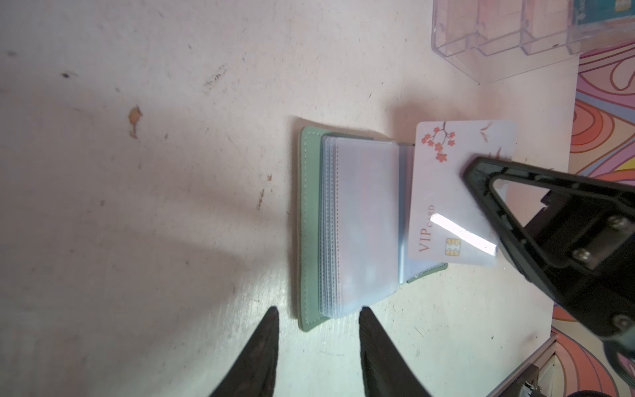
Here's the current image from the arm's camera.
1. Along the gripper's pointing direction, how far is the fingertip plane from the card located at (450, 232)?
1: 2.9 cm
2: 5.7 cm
2
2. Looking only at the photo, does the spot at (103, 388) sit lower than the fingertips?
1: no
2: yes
2
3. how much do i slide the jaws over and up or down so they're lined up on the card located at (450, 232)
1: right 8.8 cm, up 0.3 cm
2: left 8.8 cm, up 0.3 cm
1
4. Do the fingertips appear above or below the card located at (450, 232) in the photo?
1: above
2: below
2
